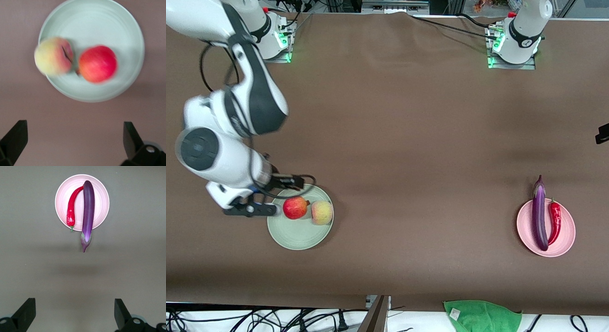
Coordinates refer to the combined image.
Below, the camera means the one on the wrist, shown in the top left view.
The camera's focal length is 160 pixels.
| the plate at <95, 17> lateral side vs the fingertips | right |
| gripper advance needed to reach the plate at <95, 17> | 21 centimetres |
